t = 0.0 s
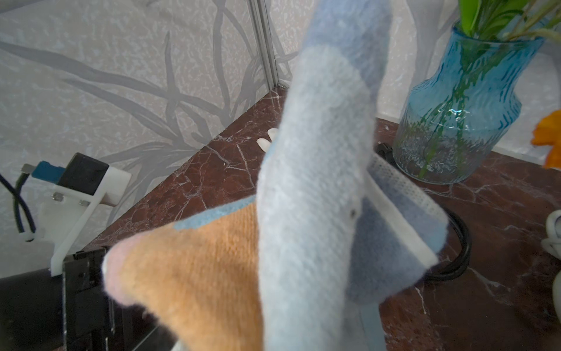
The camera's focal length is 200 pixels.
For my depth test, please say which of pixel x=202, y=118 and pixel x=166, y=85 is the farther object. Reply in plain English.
Of pixel x=202, y=118 and pixel x=166, y=85, the one sitting further away is pixel x=202, y=118.
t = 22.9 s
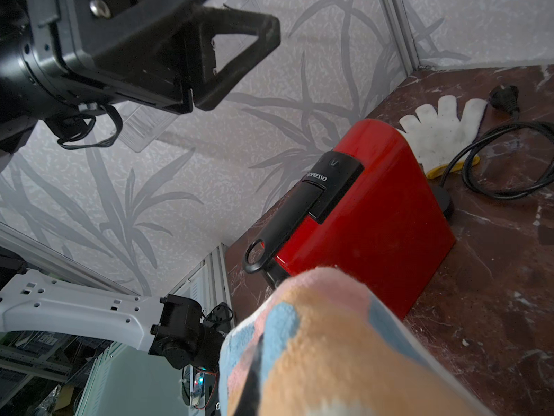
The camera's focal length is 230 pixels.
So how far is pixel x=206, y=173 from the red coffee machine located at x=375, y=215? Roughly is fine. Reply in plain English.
The segment joining pixel x=206, y=173 and the red coffee machine located at x=375, y=215 has a length of 50 cm.
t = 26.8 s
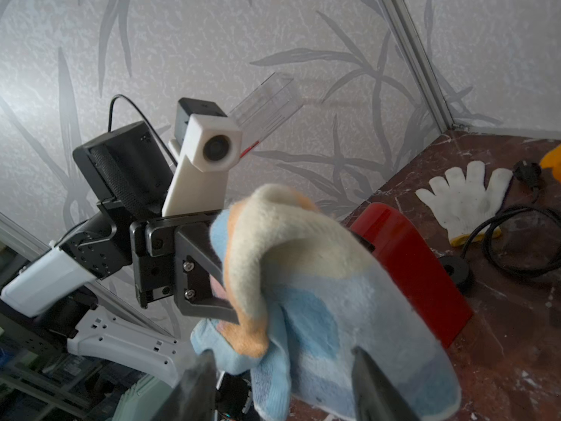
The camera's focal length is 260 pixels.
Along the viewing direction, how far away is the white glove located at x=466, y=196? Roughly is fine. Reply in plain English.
The z-distance from the camera to the white glove located at x=466, y=196 is 50 cm.
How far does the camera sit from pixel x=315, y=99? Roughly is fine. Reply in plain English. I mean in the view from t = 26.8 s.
Pixel x=315, y=99 sits 67 cm from the camera.
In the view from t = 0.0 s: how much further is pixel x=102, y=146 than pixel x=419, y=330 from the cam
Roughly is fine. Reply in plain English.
The depth of pixel x=102, y=146 minus the depth of pixel x=419, y=330 comes out to 17 cm.
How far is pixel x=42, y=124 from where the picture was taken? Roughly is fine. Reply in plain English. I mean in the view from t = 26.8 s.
Pixel x=42, y=124 has a depth from the camera of 59 cm.
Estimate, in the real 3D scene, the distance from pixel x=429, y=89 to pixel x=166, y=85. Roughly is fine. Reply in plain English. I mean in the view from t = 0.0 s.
The straight-line distance between pixel x=429, y=89 and pixel x=166, y=85 is 50 cm.
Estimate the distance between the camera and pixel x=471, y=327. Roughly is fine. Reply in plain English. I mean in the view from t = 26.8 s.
Along the camera's viewing axis, pixel x=471, y=327 is 35 cm out.
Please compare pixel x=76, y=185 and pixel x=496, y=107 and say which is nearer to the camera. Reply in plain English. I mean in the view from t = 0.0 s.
Comparing pixel x=76, y=185 with pixel x=496, y=107, the nearer to the camera is pixel x=76, y=185.
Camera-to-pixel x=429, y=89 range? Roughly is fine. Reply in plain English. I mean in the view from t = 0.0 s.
From the lens, pixel x=429, y=89 is about 28 cm away.
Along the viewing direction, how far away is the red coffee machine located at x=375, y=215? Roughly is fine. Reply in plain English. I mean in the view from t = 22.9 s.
From where the picture was taken, the red coffee machine located at x=375, y=215 is about 25 cm away.
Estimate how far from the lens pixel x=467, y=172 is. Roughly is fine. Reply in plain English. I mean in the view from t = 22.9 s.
From where the picture was taken, pixel x=467, y=172 is about 35 cm away.
